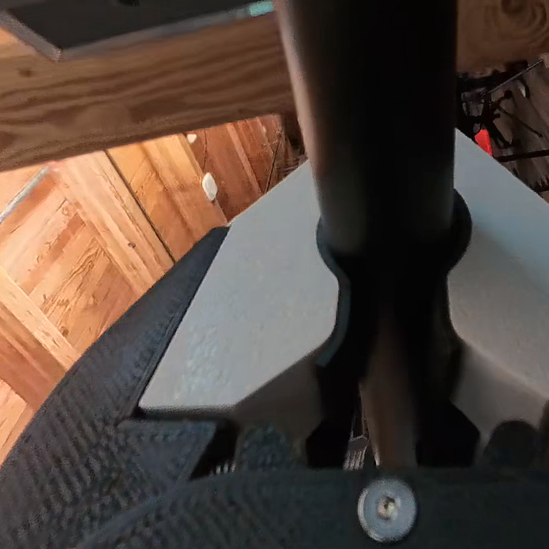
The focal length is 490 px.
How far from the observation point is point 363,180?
0.230 feet

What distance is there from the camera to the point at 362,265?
0.274 feet

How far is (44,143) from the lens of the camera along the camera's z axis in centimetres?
79.3

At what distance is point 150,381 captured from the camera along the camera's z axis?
0.253ft

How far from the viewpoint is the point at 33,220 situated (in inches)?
152.40

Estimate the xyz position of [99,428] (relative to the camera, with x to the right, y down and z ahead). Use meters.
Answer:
(-0.020, 0.018, 0.074)

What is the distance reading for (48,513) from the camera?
6.8 centimetres

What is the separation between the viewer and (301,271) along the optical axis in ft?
0.284

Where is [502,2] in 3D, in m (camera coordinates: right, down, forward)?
(0.294, -0.352, 0.541)

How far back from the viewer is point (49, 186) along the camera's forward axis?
158.91 inches

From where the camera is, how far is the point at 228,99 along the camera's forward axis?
69.9 centimetres

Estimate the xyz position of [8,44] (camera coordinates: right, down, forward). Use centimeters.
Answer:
(-33.7, -30.7, 69.7)
